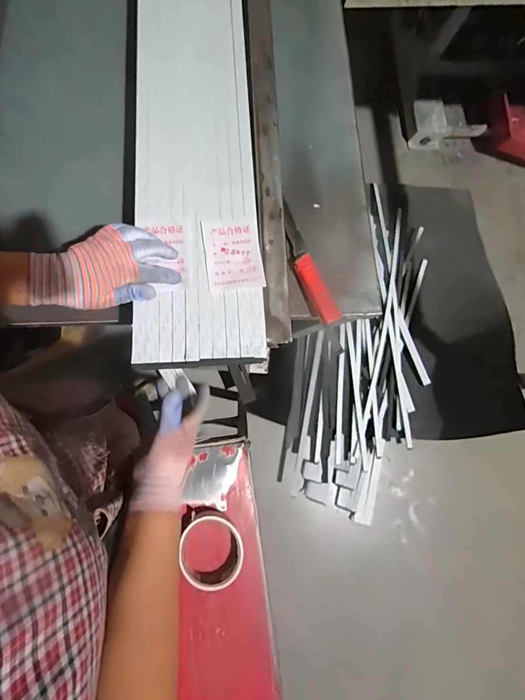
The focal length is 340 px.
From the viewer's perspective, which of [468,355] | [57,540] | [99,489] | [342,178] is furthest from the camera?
[468,355]

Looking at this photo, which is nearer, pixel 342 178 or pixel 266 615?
pixel 266 615

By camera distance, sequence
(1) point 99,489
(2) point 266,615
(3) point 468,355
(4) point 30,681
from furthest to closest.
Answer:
1. (3) point 468,355
2. (2) point 266,615
3. (1) point 99,489
4. (4) point 30,681

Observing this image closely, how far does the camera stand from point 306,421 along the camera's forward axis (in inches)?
53.07

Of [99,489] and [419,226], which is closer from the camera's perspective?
[99,489]

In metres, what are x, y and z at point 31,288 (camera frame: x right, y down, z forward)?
(-0.266, -0.074, 0.352)

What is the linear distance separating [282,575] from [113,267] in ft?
4.198

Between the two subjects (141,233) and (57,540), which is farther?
(141,233)

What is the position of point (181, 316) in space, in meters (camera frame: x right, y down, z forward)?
(-0.112, -0.052, 0.444)

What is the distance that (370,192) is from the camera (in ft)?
4.664

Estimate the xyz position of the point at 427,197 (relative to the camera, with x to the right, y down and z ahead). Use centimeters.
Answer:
(66.8, -65.7, 143.2)

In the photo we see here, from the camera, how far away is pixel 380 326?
140.7cm

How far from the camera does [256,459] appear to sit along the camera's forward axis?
137.5 centimetres

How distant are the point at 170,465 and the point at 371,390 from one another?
109.1 centimetres

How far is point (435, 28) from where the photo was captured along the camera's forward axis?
1.235 m

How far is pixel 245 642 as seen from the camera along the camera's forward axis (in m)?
0.535

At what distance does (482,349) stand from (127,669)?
1367 mm

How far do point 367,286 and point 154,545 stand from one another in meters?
0.457

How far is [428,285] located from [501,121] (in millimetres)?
960

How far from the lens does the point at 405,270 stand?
1475mm

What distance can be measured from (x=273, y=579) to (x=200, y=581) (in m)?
0.908

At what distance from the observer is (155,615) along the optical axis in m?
0.367

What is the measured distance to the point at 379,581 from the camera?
135.2cm
